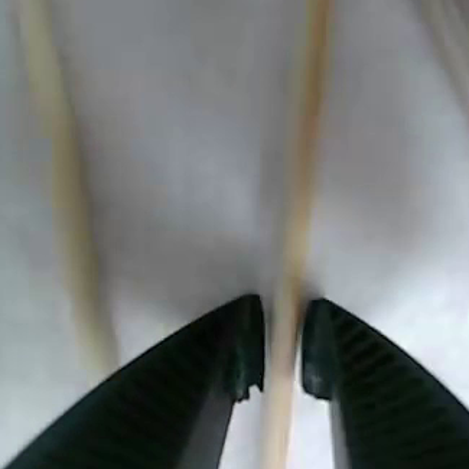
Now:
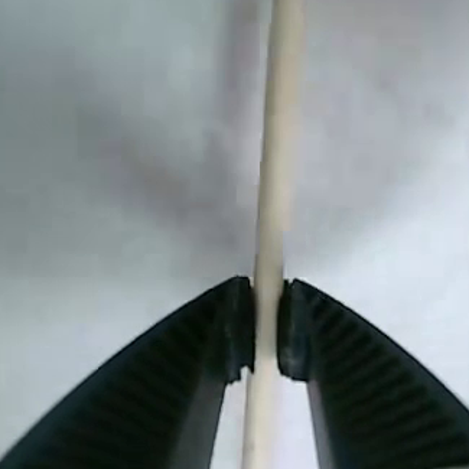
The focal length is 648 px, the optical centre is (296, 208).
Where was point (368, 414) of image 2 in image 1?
on the gripper
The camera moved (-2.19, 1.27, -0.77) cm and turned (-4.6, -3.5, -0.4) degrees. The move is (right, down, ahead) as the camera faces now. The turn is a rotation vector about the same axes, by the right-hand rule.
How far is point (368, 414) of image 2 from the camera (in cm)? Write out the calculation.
In image 1: it moves with the camera, so can't triangulate
Depth by eye ≈ 9.8 cm
